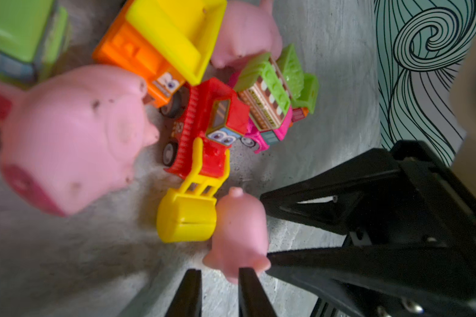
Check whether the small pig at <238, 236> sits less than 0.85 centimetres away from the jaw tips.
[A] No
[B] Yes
[A]

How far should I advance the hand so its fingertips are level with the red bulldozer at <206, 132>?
0.7 inches.

